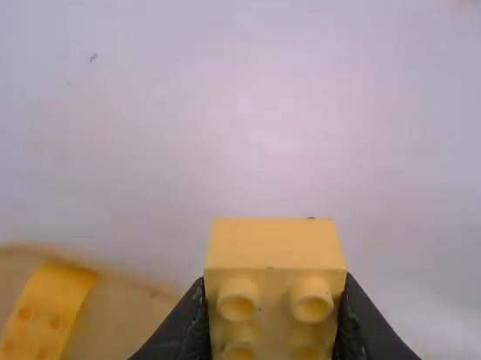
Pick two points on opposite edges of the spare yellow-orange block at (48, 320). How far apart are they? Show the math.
True size ≈ 3.3 cm
Endpoints: (15, 306), (72, 330)
Apparent size = √((72 - 15)² + (330 - 306)²) = 62 px
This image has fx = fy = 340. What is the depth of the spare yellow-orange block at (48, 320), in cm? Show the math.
Depth = focal length × true size / apparent size = 340 × 3.3 / 62 = 18.1 cm
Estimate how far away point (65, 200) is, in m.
0.210
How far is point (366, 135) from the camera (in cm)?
25.2
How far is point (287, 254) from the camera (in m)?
0.085
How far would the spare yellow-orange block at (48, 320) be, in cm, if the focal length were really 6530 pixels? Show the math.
Depth = focal length × true size / apparent size = 6530 × 3.3 / 62 = 347.6 cm
